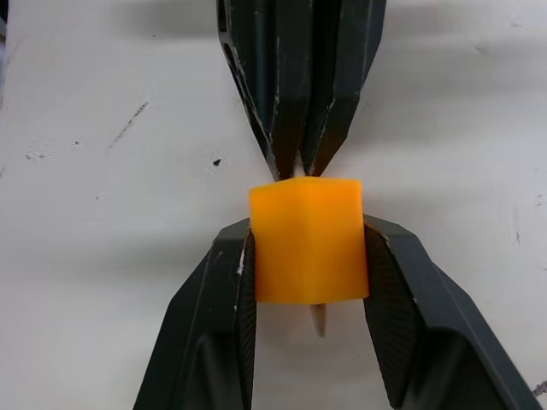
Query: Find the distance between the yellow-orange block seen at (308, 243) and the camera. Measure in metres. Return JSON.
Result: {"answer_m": 0.078}
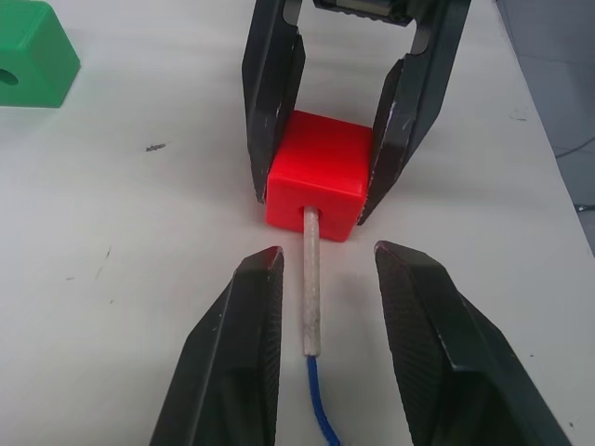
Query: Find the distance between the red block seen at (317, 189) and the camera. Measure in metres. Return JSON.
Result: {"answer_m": 0.105}
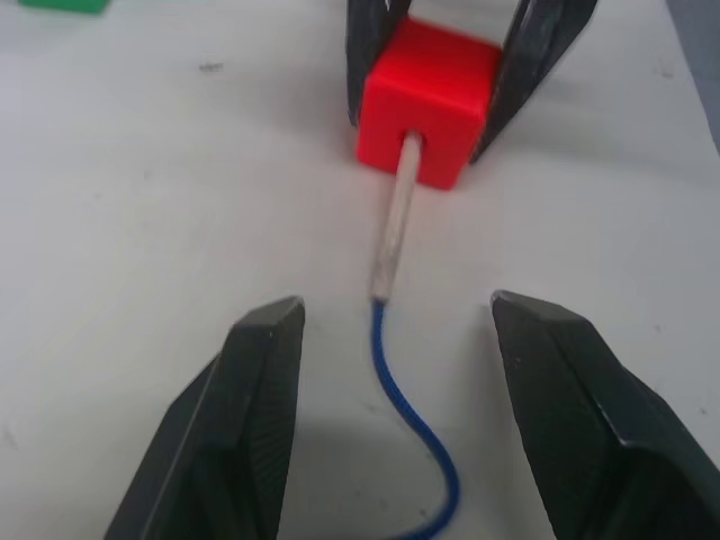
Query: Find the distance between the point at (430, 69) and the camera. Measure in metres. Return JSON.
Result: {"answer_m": 0.103}
